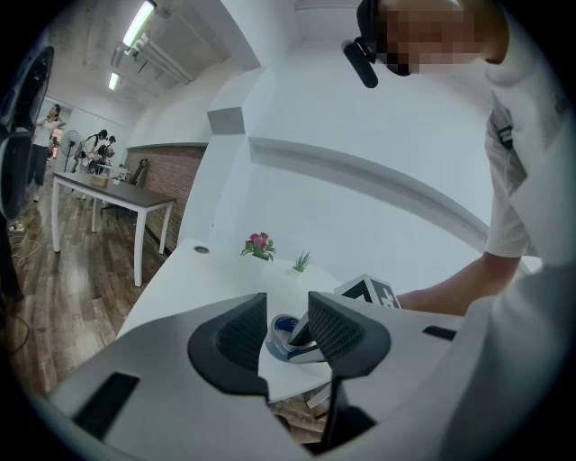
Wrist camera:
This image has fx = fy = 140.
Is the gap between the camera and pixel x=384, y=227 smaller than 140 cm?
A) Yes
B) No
A
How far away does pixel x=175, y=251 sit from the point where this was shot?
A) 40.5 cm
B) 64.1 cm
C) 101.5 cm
A
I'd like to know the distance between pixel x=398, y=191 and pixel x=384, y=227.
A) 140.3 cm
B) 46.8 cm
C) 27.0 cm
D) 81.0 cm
C
